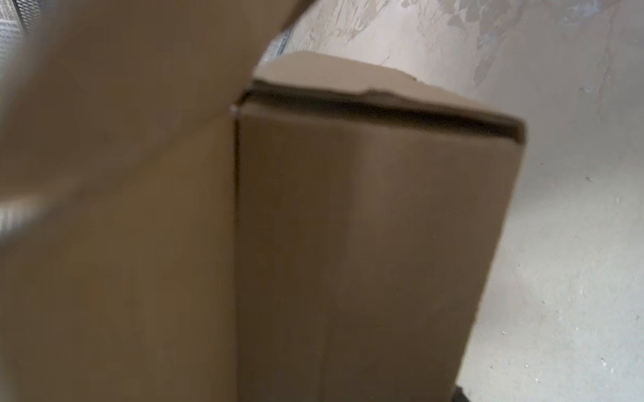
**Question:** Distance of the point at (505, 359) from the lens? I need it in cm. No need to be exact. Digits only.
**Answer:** 28

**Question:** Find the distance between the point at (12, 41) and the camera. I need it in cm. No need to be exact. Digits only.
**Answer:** 66

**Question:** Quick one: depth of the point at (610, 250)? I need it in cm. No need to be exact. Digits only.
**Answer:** 21

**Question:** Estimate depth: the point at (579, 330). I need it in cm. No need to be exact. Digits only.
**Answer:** 23

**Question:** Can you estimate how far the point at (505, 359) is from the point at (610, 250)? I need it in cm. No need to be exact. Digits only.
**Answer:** 12

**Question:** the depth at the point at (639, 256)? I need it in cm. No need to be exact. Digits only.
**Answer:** 20

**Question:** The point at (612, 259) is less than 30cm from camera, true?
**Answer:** yes

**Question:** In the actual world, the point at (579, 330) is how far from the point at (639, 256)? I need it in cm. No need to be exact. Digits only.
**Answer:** 6

